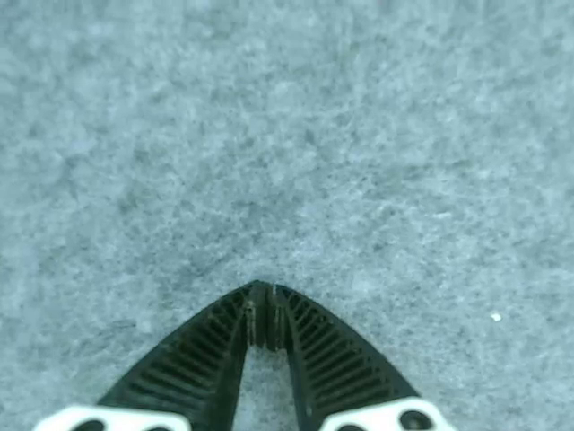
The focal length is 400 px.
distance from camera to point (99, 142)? 103mm
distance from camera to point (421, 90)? 99mm
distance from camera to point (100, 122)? 102mm
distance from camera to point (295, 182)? 106mm
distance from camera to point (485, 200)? 106mm
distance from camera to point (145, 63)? 99mm
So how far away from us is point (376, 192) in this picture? 106mm
